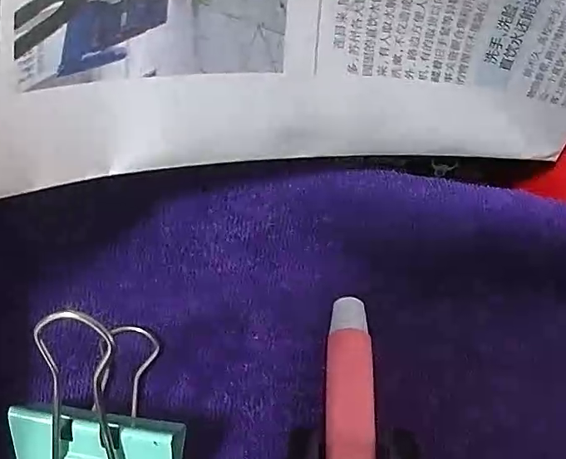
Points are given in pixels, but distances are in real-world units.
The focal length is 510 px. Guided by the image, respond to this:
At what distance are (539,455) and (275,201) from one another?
10.4 centimetres

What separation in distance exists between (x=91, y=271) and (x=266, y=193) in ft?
0.171

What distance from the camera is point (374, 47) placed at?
0.116 m

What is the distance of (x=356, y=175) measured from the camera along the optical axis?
5.49 inches

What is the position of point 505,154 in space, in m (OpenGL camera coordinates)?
(0.065, 0.024, -0.143)

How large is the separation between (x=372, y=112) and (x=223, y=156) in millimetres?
38

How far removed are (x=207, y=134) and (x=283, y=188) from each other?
0.096 feet

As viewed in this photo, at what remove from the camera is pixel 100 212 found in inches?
5.17

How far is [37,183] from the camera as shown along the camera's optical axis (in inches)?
4.01

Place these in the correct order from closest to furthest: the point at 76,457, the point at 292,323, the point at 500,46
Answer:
the point at 76,457 → the point at 500,46 → the point at 292,323

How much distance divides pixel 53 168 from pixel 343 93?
6.9 cm

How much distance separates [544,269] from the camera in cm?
14.7

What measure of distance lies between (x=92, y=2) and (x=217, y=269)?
3.07 inches

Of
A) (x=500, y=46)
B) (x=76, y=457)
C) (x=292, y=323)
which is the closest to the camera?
(x=76, y=457)

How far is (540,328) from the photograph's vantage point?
0.149 metres

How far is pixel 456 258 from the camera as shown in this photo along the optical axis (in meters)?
0.145

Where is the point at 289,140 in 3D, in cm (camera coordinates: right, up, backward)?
(0.1, 2.1, -12.2)

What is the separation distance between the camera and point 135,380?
0.127m

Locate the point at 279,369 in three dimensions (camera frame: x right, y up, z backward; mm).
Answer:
(-1, -38, -135)

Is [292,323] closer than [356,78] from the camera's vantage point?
No

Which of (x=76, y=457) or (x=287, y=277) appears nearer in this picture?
(x=76, y=457)

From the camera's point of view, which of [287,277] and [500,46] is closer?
[500,46]

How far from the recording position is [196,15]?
0.103 meters
